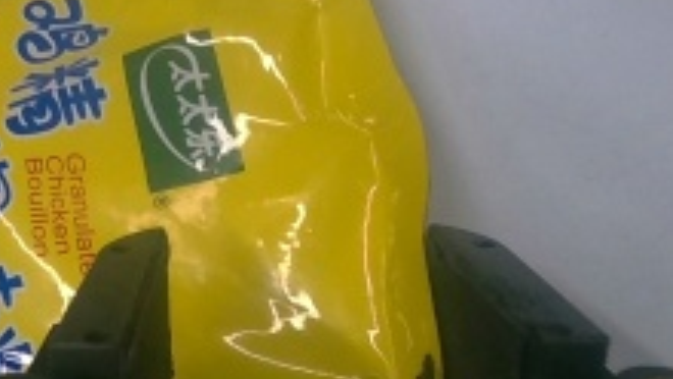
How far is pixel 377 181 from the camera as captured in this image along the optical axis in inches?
4.16

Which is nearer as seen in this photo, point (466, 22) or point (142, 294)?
point (142, 294)

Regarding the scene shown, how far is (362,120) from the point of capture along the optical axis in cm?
11.3

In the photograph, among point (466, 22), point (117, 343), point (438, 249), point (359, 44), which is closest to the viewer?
point (117, 343)

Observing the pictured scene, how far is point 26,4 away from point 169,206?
69 millimetres

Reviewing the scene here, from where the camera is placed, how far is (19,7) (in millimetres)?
153

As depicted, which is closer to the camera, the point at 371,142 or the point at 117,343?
the point at 117,343

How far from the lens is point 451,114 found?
13.8 cm

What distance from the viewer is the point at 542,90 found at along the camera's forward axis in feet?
0.45

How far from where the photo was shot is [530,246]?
123 mm

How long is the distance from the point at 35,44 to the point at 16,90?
0.01 metres

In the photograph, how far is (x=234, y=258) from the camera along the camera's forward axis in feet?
0.33

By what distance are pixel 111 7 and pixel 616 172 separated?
110 mm

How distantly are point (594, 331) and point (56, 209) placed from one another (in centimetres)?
9.9

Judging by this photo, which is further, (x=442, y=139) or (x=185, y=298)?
(x=442, y=139)

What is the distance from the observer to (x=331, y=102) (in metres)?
0.12

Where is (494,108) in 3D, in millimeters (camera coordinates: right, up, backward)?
(30, 16, -137)

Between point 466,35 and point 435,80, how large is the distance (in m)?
0.01

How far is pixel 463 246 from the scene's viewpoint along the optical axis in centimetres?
9.4

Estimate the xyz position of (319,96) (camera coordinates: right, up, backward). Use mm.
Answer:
(-3, 16, -117)

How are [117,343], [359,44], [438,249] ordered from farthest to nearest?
1. [359,44]
2. [438,249]
3. [117,343]

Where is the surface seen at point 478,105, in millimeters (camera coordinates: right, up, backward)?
(27, 16, -138)

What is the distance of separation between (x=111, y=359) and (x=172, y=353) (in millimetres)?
30
